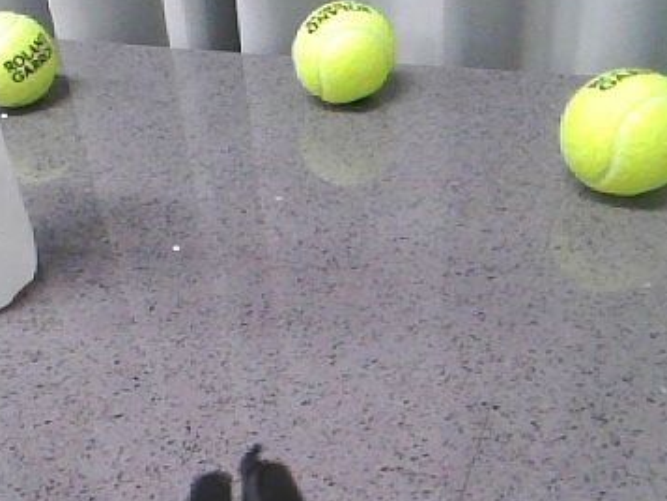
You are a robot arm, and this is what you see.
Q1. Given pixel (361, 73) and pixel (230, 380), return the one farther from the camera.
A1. pixel (361, 73)

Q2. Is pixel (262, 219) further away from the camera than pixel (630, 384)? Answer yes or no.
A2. yes

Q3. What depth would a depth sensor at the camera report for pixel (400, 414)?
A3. about 396 mm

